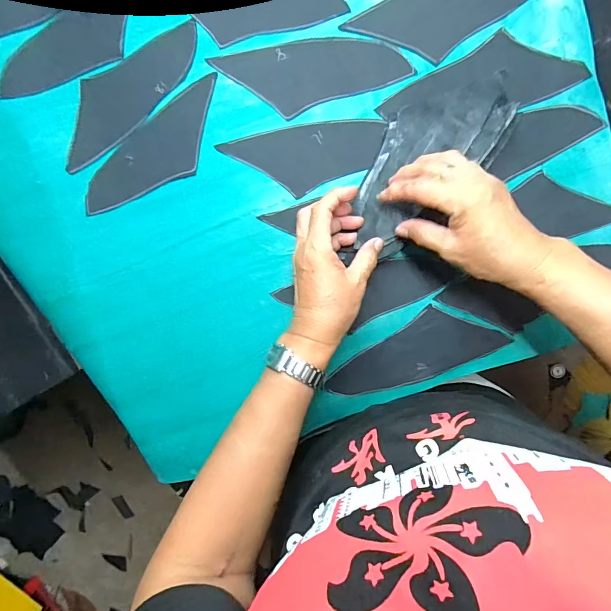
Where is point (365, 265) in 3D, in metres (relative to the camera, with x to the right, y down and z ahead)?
(0.055, -0.037, 0.361)

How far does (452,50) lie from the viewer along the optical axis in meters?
0.391

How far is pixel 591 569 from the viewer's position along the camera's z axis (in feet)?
0.479

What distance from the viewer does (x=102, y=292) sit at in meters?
0.443

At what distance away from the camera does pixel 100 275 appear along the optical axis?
1.439 ft

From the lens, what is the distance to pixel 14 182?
41.4 cm

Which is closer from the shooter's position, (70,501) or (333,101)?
(333,101)

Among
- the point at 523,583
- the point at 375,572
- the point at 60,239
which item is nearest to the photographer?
the point at 523,583

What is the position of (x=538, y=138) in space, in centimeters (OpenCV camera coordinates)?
(23.5, -16.9, 39.5)

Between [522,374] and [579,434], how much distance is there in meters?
0.240

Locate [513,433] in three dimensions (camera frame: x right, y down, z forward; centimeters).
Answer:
(14.1, 8.7, 26.6)

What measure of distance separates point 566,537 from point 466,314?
11.22 inches

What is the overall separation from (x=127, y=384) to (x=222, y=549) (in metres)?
0.251

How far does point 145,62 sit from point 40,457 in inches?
52.37

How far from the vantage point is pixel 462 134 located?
370 mm

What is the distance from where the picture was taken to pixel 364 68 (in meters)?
0.409

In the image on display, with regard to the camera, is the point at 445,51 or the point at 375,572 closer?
the point at 375,572

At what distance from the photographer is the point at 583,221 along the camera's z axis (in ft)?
1.345

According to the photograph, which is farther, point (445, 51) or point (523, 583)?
point (445, 51)

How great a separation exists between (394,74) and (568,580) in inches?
16.85

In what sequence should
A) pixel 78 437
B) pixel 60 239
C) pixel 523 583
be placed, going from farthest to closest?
pixel 78 437
pixel 60 239
pixel 523 583

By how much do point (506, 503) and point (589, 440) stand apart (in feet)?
4.015

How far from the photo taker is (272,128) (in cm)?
41.2
